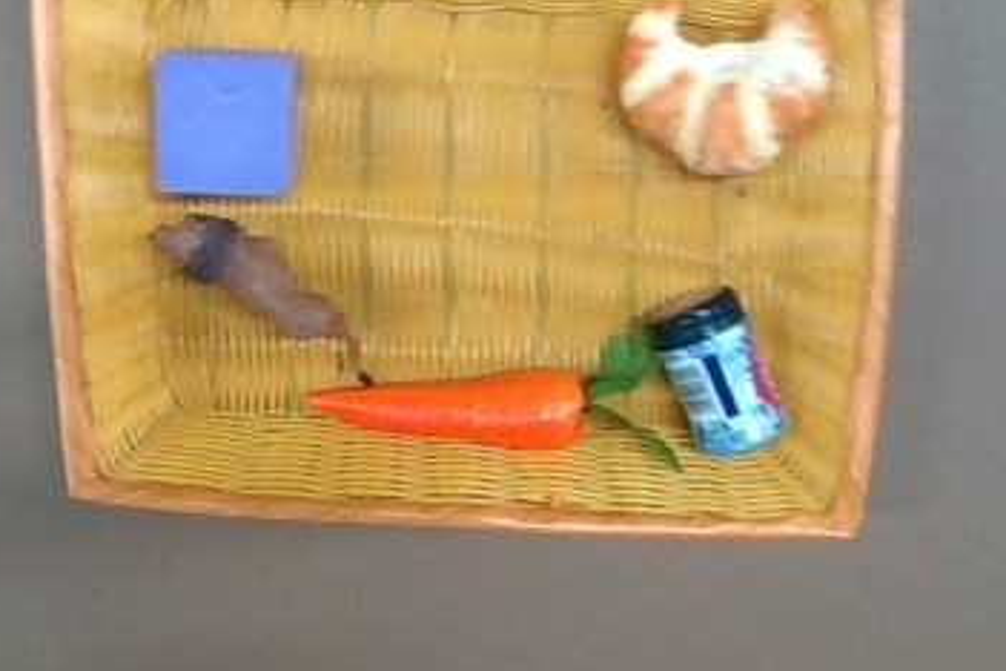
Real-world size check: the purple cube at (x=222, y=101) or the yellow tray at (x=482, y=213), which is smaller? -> the purple cube
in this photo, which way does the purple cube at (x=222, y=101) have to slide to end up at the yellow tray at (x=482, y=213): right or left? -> right
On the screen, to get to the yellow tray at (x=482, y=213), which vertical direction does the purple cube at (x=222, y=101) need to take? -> down
